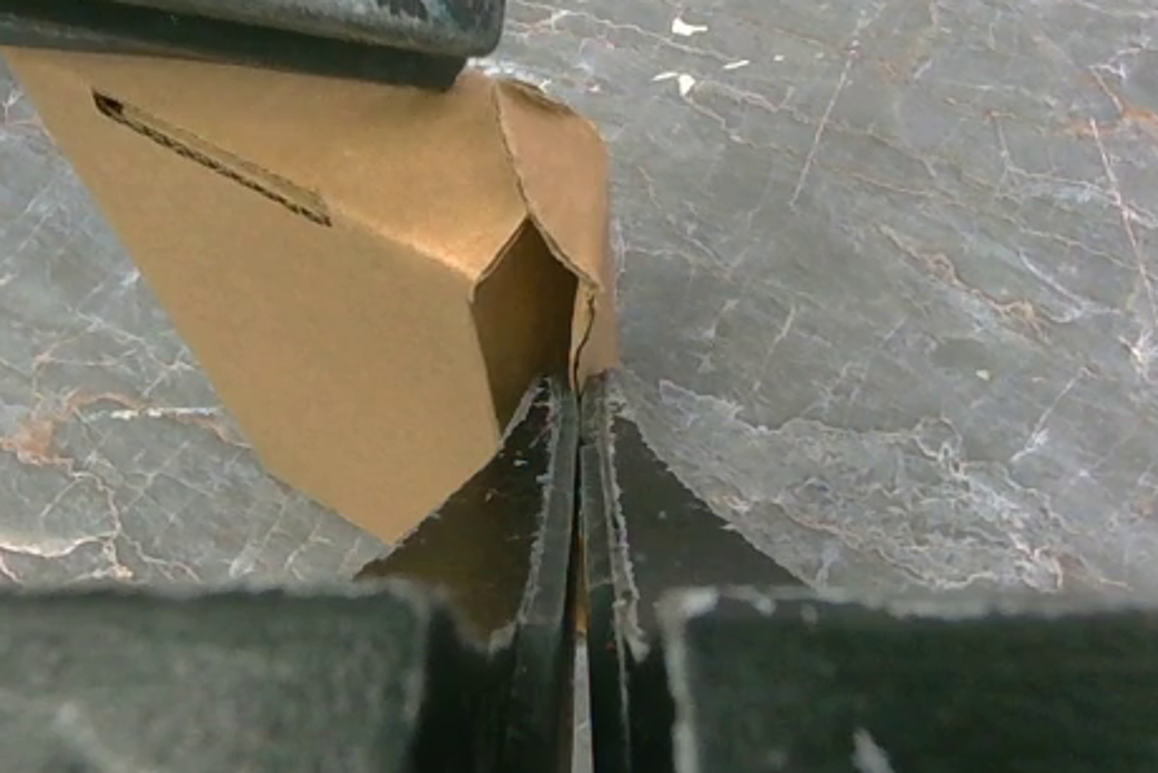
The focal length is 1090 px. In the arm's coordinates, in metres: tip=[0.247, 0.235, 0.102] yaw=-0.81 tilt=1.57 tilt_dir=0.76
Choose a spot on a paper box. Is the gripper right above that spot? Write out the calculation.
Paper box: at (363, 227)
Spot straight below the gripper: (579, 392)
Offset right in the picture ≈ -0.023 m
Offset up in the picture ≈ 0.002 m
Picture right, in the arm's axes = (cos(yaw), sin(yaw)) = (cos(-0.81), sin(-0.81)) = (0.689, -0.724)
Picture up, in the arm's axes = (-sin(yaw), cos(yaw)) = (0.724, 0.689)
Move = offset right × picture right + offset up × picture up = -0.023 × (0.689, -0.724) + 0.002 × (0.724, 0.689) = (-0.014, 0.018) m
New position = tip + move = (0.247, 0.235) + (-0.014, 0.018) = (0.233, 0.253) m
Length of the move = √((-0.014)² + 0.018²) = 0.023 m
Lined up (within 0.02 m)? 0.023 ≥ 0.02, so no
